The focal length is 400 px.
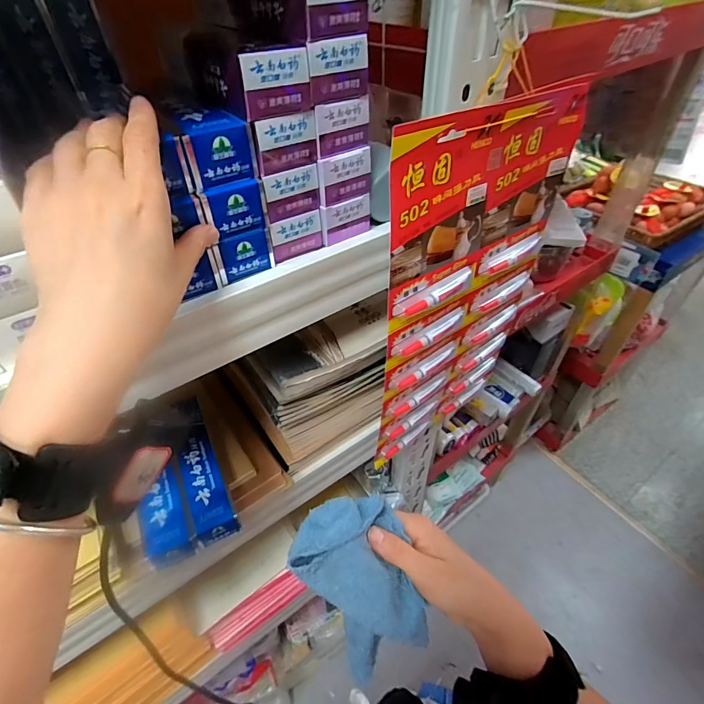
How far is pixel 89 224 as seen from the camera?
0.650ft

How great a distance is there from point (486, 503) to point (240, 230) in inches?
60.40

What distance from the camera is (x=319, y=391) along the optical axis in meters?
0.449

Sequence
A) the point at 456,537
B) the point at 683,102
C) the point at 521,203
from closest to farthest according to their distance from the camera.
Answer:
the point at 521,203, the point at 683,102, the point at 456,537

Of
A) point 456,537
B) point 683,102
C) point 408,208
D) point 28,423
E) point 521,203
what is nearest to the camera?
point 28,423

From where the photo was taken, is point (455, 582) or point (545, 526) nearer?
point (455, 582)

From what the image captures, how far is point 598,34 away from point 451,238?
1.060ft

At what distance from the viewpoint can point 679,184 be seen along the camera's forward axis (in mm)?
1459

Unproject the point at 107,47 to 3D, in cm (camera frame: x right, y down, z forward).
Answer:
(-25.2, -31.4, 41.5)

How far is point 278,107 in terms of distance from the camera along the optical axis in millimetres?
266

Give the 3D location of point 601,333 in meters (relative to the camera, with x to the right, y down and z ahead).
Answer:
(0.708, -0.053, 1.144)

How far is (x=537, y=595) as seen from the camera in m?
1.466

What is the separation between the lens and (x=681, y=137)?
0.775 meters

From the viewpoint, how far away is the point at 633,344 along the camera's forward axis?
5.109 feet

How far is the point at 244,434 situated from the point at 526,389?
79.0 centimetres

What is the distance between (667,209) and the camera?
1395 mm

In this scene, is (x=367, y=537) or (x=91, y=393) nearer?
(x=91, y=393)

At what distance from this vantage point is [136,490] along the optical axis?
0.769ft

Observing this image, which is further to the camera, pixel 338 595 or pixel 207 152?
pixel 338 595

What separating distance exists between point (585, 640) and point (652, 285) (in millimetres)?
1191

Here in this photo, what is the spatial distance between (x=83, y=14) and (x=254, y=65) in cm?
29.8

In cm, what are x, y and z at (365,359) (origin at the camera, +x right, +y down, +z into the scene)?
(1.5, 0.8, 44.0)

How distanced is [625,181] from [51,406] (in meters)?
1.076
